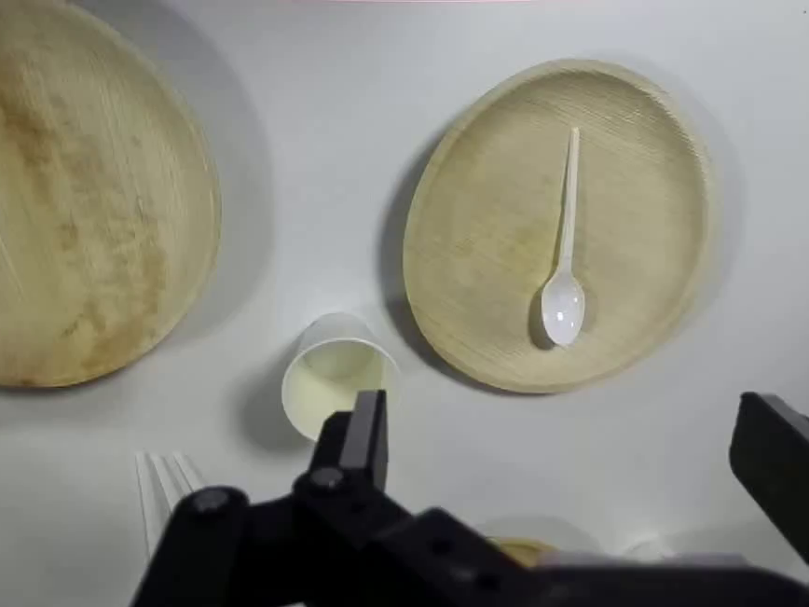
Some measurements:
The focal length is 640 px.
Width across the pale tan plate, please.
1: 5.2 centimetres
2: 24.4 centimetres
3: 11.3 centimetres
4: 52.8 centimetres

2: 24.4 centimetres

